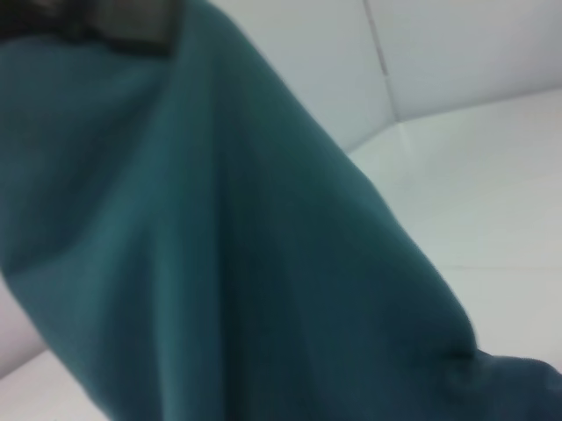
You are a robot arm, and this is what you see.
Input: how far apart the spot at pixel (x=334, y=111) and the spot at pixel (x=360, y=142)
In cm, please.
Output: Straight line: 9.5 centimeters.
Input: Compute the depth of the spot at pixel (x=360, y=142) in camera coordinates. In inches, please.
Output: About 42.5 inches.
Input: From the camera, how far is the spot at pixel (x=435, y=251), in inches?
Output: The depth is 19.7 inches.
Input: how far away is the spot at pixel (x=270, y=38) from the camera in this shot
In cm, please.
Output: 91.8 centimeters.
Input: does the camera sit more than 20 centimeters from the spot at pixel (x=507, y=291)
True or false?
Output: True
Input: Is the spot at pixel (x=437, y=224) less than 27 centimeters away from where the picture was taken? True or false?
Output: False
